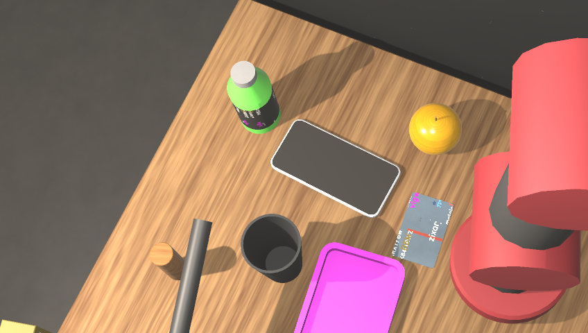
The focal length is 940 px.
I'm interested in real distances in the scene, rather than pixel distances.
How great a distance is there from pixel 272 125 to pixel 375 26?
0.191 metres

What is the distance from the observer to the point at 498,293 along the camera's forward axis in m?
1.087

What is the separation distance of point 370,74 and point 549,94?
561 millimetres

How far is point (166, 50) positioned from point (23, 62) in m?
0.321

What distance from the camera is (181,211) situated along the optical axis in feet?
3.958

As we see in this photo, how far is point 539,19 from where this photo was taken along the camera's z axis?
1030 mm

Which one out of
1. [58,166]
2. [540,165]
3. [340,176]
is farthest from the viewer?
[58,166]

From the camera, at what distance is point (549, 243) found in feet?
2.823

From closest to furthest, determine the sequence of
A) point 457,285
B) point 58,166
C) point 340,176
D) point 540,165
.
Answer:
1. point 540,165
2. point 457,285
3. point 340,176
4. point 58,166

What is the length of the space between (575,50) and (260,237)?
52.9cm

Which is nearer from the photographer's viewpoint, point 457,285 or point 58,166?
point 457,285

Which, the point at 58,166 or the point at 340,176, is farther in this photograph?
the point at 58,166

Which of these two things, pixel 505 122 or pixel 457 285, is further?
pixel 505 122

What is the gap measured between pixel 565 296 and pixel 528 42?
0.995 ft

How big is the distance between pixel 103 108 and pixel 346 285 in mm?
998

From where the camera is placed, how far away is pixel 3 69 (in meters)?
2.046

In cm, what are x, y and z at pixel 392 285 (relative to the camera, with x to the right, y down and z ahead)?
(12.0, 14.5, 113.8)

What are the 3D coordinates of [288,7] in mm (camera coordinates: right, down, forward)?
(-7, -223, 1311)

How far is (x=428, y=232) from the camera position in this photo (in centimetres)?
115.6

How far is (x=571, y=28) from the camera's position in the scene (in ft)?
3.336

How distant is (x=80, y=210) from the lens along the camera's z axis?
191.5 cm

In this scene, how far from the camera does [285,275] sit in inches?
43.38

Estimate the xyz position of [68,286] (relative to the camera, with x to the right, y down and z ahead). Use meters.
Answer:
(-0.449, 0.238, 1.865)
